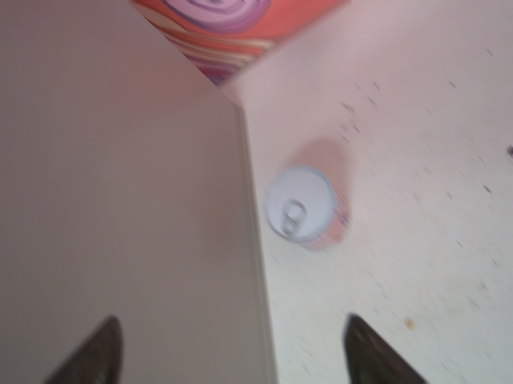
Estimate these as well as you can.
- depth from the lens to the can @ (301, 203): 28.5 centimeters
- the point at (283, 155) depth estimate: 38.3 centimeters
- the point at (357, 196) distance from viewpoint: 31.9 centimeters
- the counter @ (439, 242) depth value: 27.4 centimeters
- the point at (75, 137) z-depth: 17.4 centimeters
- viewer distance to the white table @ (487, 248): 25.7 centimeters
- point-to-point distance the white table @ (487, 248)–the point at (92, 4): 39.2 centimeters
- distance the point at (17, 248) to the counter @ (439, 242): 32.4 centimeters
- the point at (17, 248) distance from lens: 13.1 centimeters
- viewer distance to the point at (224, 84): 49.4 centimeters
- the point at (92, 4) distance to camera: 21.5 centimeters
